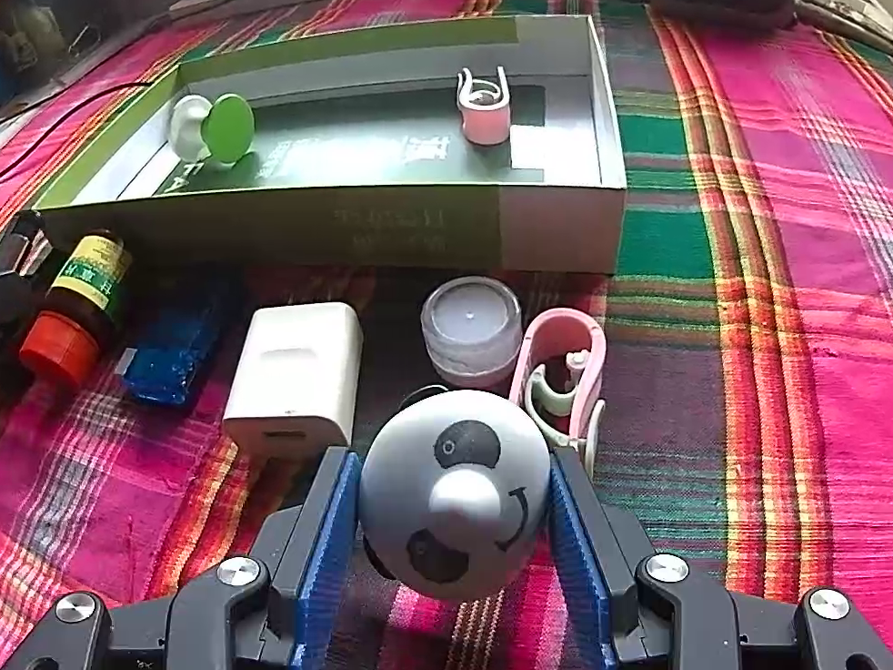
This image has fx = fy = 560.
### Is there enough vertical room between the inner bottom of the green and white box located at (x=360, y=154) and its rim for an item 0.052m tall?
nope

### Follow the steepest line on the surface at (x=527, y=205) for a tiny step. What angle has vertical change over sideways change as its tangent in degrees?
89

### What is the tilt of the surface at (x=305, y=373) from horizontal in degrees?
2

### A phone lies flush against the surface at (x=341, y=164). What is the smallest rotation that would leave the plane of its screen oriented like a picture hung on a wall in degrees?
89

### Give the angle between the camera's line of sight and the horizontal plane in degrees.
50

